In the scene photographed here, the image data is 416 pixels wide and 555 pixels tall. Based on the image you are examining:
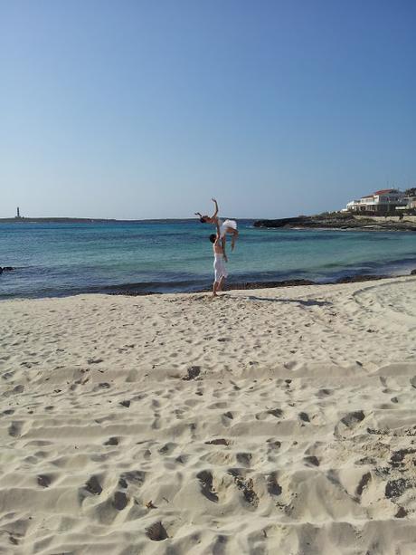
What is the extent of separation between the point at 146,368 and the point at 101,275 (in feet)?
47.1

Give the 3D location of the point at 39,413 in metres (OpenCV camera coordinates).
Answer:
(-1.77, 1.42, 4.22)

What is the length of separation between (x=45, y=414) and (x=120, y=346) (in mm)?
2346

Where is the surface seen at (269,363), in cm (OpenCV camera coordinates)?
(84, 117, 549)

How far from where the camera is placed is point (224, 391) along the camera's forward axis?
185 inches

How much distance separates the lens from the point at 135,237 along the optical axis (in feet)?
182

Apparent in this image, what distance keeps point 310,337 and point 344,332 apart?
2.24ft

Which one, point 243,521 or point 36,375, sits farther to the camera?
point 36,375

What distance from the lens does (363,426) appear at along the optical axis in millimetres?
3725

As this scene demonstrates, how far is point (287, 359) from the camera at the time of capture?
5598 millimetres

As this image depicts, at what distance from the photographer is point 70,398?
15.2ft

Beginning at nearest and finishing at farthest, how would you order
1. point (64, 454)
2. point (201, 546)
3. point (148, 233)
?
1. point (201, 546)
2. point (64, 454)
3. point (148, 233)

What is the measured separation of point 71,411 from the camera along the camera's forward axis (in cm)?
425

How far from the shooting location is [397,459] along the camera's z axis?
3.16 metres

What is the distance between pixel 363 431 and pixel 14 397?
381 centimetres

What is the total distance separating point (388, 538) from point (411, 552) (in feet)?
0.44

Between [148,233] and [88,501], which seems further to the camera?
[148,233]

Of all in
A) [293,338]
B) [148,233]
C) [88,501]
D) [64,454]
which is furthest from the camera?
[148,233]

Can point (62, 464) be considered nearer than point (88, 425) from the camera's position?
Yes

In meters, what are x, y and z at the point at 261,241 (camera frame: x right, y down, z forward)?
(5.83, -3.92, 43.66)

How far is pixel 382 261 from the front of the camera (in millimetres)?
23156

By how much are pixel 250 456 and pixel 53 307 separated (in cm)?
788

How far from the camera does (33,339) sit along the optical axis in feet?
23.1
